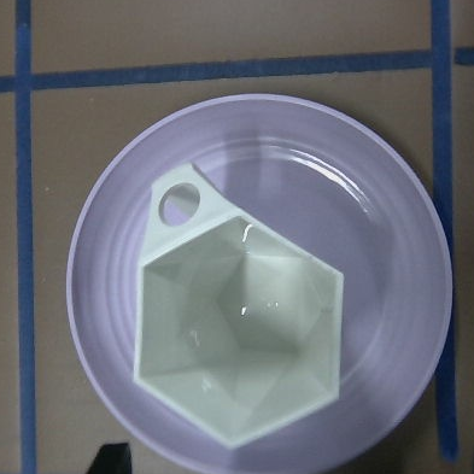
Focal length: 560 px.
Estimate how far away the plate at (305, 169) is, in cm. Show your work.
Real span ≈ 19.9 cm
Edge pixels: (66, 288), (451, 288)
Span in the image = 451 - 66 = 385 px
Depth = focal length × real span / span in the image = 560 × 19.9 / 385 = 28.9 cm
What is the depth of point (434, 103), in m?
0.298
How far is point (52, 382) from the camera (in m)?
0.328
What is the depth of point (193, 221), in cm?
21.4
